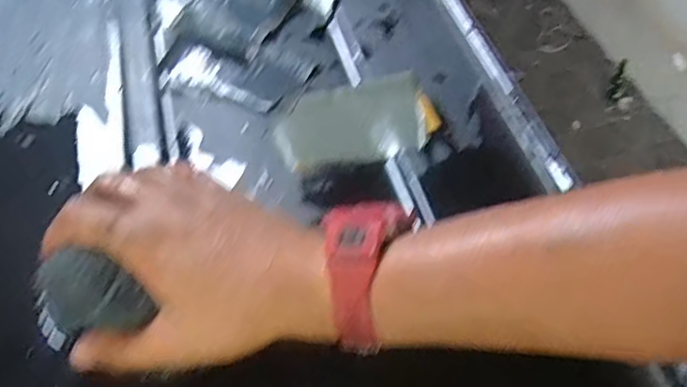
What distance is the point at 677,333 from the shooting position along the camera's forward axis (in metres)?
0.257

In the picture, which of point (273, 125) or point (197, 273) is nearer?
point (197, 273)

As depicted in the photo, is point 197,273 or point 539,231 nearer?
point 539,231

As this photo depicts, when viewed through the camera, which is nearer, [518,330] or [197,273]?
[518,330]

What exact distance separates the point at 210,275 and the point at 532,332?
0.168m

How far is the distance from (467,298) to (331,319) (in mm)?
73

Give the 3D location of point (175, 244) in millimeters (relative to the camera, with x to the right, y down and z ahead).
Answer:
(-91, 28, 328)

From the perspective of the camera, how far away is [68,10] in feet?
1.832

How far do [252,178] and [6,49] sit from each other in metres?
0.276

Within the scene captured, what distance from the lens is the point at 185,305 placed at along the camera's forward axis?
32.6 cm

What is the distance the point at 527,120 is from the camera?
0.515 m

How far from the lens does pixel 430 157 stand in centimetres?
43.3

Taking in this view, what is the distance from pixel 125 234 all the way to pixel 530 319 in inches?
8.48

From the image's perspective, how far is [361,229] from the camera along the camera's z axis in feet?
1.039

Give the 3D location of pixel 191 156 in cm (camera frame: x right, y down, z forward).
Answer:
(-11.1, -2.7, 44.1)

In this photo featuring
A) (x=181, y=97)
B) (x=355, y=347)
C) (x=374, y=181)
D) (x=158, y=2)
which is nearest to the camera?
(x=355, y=347)

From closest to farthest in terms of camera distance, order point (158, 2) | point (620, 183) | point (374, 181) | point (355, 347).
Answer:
point (620, 183)
point (355, 347)
point (374, 181)
point (158, 2)

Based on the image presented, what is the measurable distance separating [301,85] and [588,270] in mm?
280

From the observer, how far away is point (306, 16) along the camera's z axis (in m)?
0.521

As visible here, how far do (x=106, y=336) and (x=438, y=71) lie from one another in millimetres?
316

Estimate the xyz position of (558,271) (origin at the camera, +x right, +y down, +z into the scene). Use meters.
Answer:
(0.098, 0.036, 0.275)

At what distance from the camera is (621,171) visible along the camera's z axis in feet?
8.169

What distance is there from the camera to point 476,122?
0.459 metres
